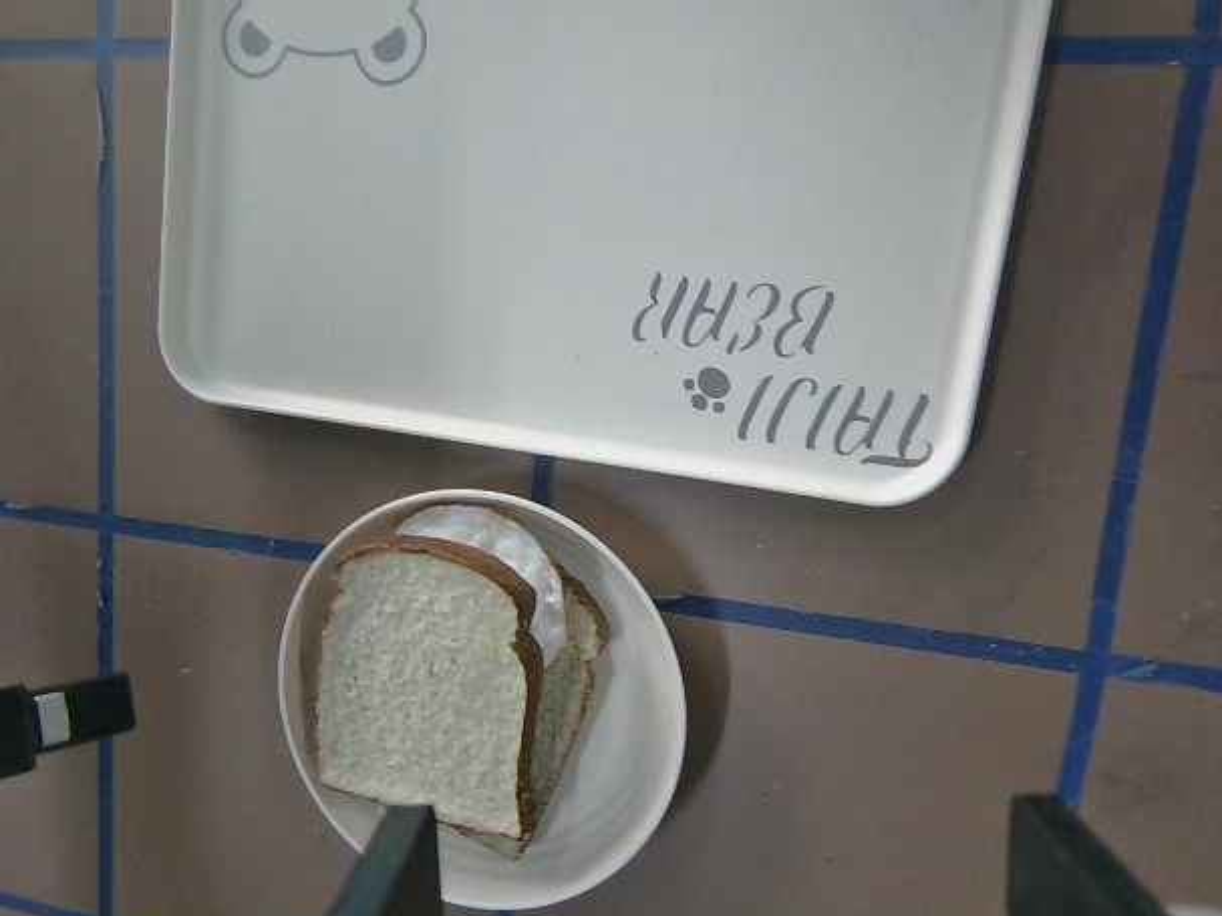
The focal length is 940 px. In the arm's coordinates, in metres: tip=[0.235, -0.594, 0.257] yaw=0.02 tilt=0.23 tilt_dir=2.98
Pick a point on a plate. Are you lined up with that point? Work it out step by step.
Plate: at (615, 790)
Where the gripper would land: (808, 572)
Offset right in the image ≈ -0.091 m
Offset up in the image ≈ -0.104 m
Image right, in the arm's axes = (cos(yaw), sin(yaw)) = (cos(0.02), sin(0.02)) = (1.000, 0.020)
Image up, in the arm's axes = (-sin(yaw), cos(yaw)) = (-0.020, 1.000)
Move = offset right × image right + offset up × image up = -0.091 × (1.000, 0.020) + (-0.104) × (-0.020, 1.000) = (-0.089, -0.106) m
Goal = tip + move = (0.235, -0.594) + (-0.089, -0.106) = (0.146, -0.700) m
Distance to move = √((-0.089)² + (-0.106)²) = 0.138 m
Lined up (within 0.02 m)? 0.138 ≥ 0.02, so no
